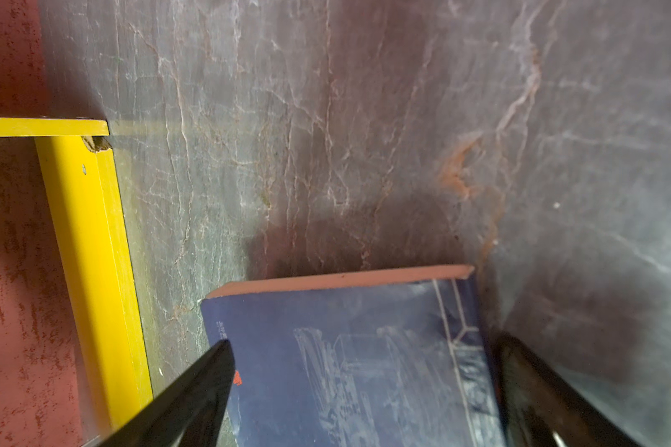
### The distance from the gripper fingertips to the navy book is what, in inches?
0.5 in.

